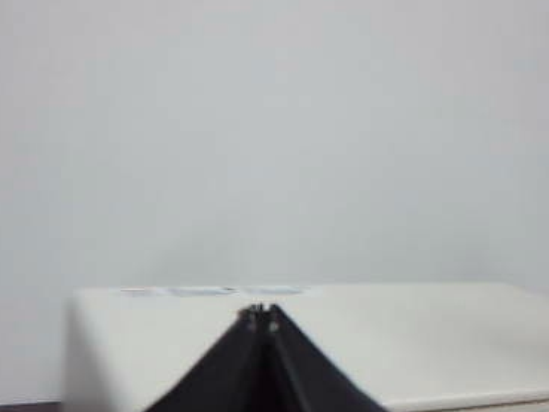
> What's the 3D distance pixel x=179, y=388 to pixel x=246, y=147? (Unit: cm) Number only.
71.2
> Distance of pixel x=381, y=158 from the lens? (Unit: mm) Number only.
864
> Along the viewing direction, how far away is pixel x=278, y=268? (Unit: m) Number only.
0.839
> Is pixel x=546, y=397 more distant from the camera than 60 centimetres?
nope
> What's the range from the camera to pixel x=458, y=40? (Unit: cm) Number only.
87.9
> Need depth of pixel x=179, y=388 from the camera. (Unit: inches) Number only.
3.8
